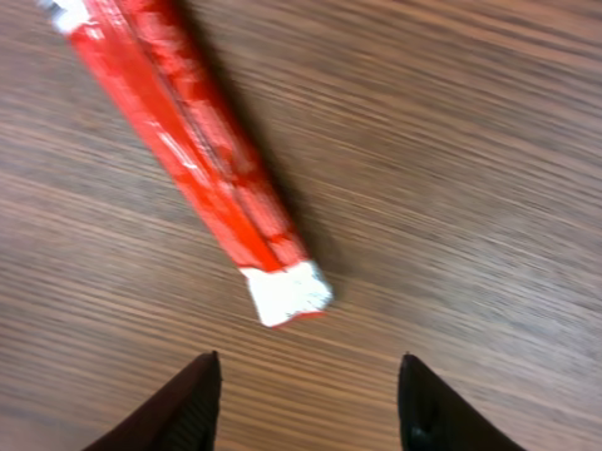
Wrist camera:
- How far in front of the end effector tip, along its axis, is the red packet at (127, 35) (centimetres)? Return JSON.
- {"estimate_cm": 3.3}
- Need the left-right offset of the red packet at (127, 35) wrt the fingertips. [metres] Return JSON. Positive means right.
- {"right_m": -0.043}
